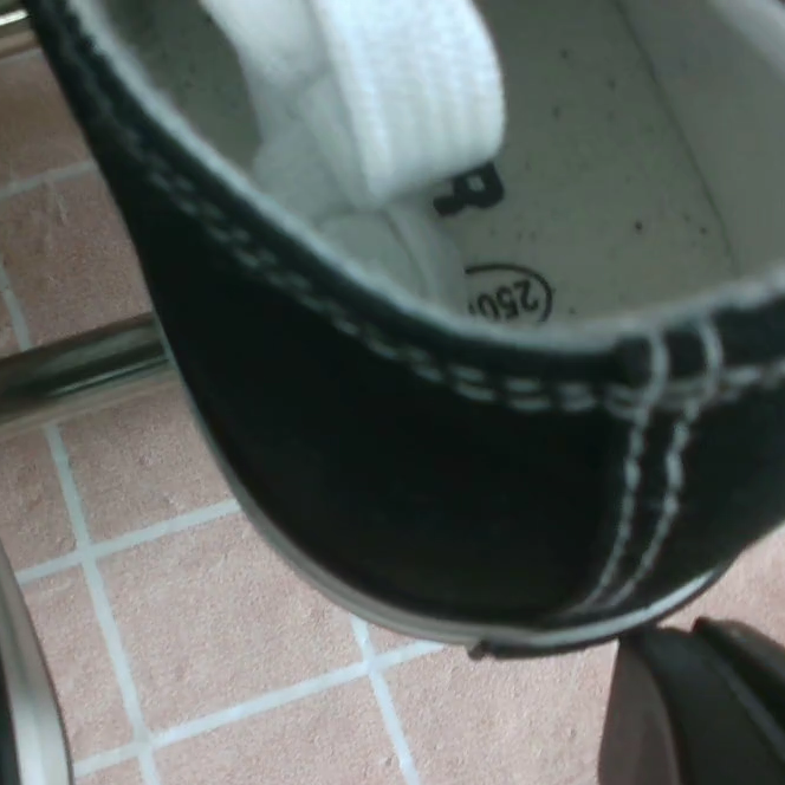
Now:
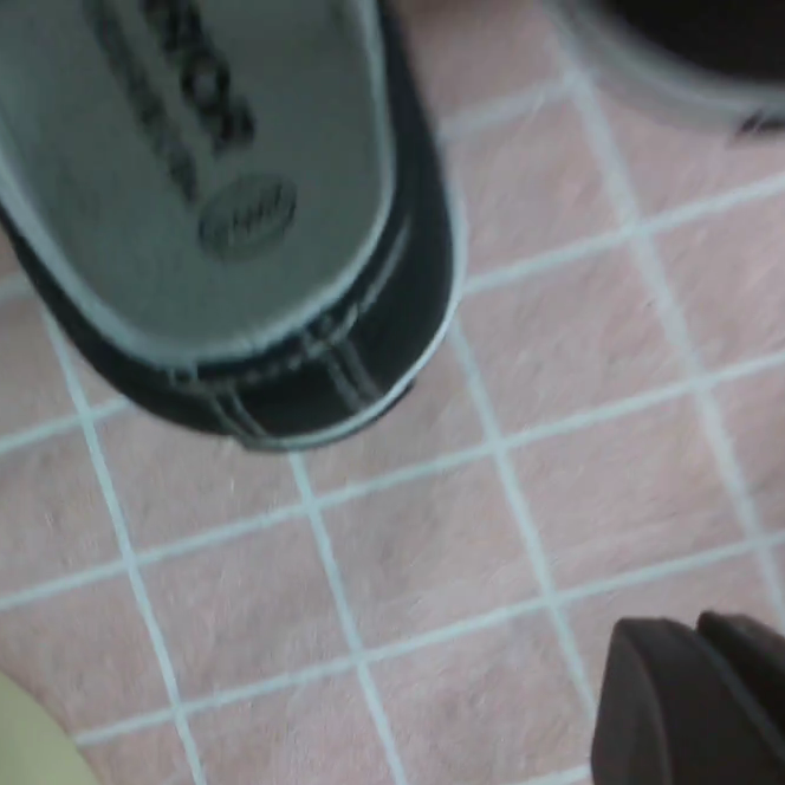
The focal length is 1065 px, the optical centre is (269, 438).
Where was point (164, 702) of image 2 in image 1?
out of view
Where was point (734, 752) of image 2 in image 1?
on the gripper
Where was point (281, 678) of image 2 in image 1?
out of view
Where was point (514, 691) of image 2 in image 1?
out of view
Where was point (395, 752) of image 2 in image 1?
out of view
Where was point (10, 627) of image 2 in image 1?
out of view
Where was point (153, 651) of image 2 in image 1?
out of view
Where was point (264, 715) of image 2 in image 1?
out of view
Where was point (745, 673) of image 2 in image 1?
on the gripper
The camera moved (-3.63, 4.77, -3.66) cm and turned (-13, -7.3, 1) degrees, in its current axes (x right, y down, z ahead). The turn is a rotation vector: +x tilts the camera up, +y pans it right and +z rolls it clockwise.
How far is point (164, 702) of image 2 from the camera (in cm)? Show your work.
Same point in image 1: out of view, so can't triangulate
Depth ~ 26.5 cm
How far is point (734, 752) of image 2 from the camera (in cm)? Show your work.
Same point in image 1: it moves with the camera, so can't triangulate
Depth ~ 9.1 cm
